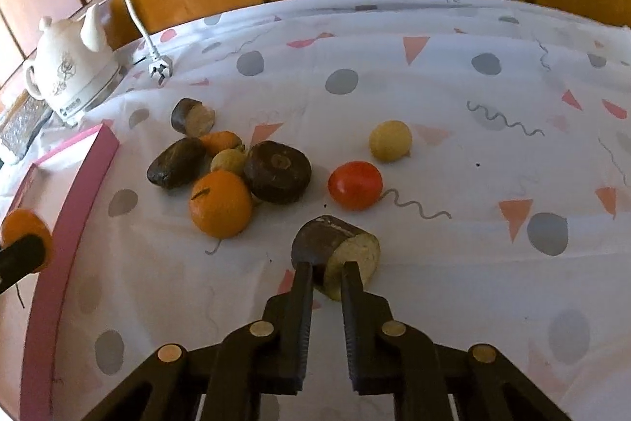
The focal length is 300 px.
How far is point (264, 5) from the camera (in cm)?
35.6
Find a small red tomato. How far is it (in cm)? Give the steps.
Location: (355, 185)
Edges: (328, 185), (382, 185)
Size in pixels = 382 - 328 = 54 px
Real size: about 3.1 cm
Depth = focal length * real size / size in pixels = 300 * 3.1 / 54 = 17.2 cm
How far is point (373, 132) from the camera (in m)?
0.191
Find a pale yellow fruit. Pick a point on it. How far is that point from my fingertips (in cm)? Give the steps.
Where the fingertips would meet: at (328, 272), depth: about 12.9 cm
Pale yellow fruit: at (390, 139), depth: about 18.3 cm
Ahead = object depth - fingertip depth = 18.3 - 12.9 = 5.4 cm
Right of the fingertips: about 3.9 cm
Down from the fingertips: about -6.8 cm
Total distance = sqrt(ahead^2 + right^2 + down^2) = sqrt(5.4^2 + 3.9^2 + (-6.8)^2) = 9.5 cm
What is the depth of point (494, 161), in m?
0.177
